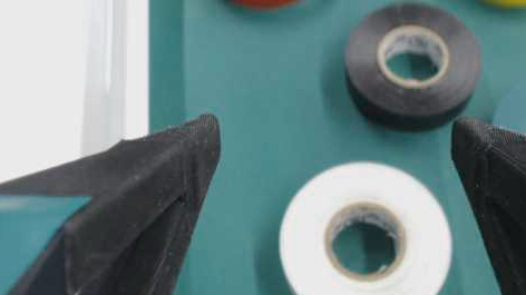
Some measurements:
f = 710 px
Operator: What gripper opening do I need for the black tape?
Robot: 6.8 centimetres or so.
